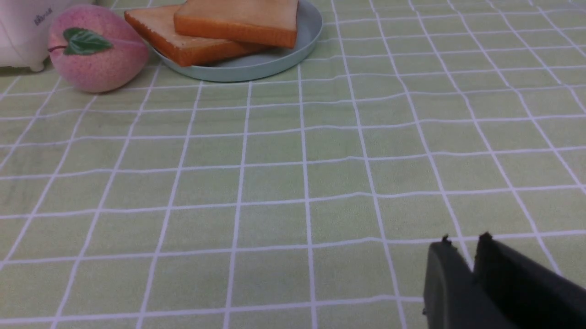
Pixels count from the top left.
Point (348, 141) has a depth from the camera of 33.3 centimeters.
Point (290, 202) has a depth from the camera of 28.9 centimeters.
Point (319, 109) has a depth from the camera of 36.7 centimeters.
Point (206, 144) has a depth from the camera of 34.0 centimeters.
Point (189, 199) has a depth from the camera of 29.6 centimeters.
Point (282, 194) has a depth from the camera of 29.5 centimeters.
